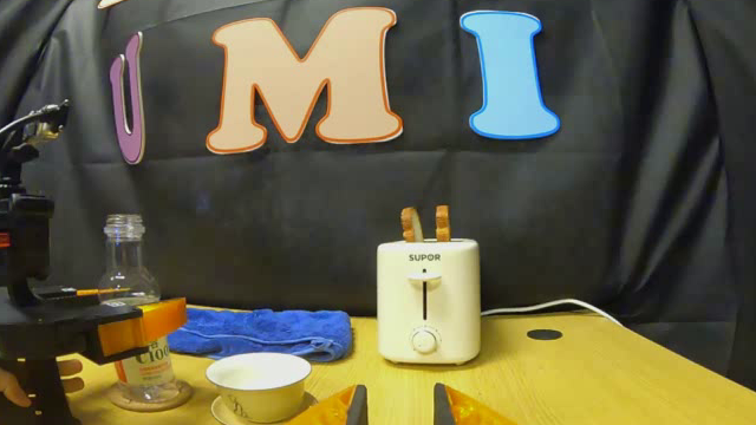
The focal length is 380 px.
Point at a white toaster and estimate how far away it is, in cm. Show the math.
Position in the image: (428, 269)
Opposite edges: (377, 301), (480, 301)
Span in pixels = 480 − 377 = 103 px
Physical span ≈ 12.6 cm
Distance from the camera = focal length × physical span / span in pixels = 380 × 12.6 / 103 = 46.5 cm
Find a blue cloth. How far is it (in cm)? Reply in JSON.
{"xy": [222, 332], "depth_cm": 49.1}
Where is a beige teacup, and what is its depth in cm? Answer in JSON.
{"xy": [259, 379], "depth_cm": 28.2}
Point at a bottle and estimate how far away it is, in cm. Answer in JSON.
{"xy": [149, 381], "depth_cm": 26.8}
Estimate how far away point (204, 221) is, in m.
0.692
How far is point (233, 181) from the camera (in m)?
0.676
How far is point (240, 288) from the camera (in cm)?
72.0
